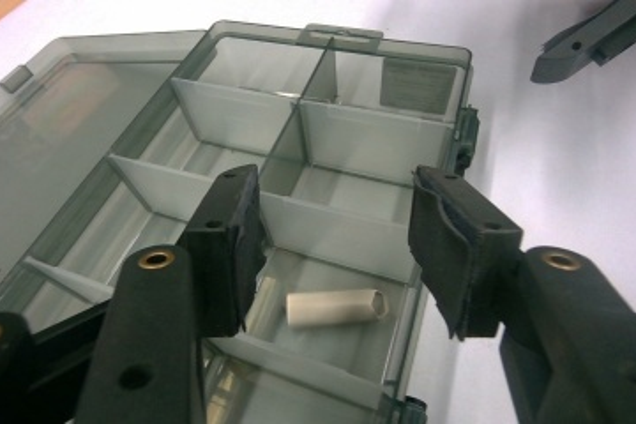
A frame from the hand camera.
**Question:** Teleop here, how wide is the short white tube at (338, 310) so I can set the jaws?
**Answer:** 1.3 centimetres.

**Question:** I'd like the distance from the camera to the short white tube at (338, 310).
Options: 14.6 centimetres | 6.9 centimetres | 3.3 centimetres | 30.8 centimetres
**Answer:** 14.6 centimetres

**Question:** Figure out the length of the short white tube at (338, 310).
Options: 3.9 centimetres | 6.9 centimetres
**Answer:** 3.9 centimetres

